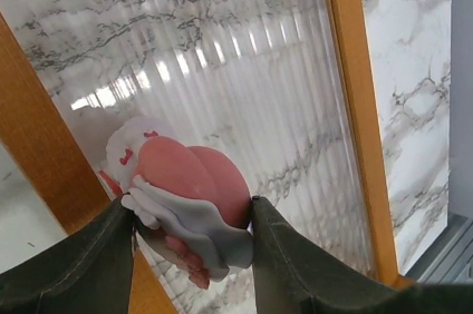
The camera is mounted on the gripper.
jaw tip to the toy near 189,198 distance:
2.8 centimeters.
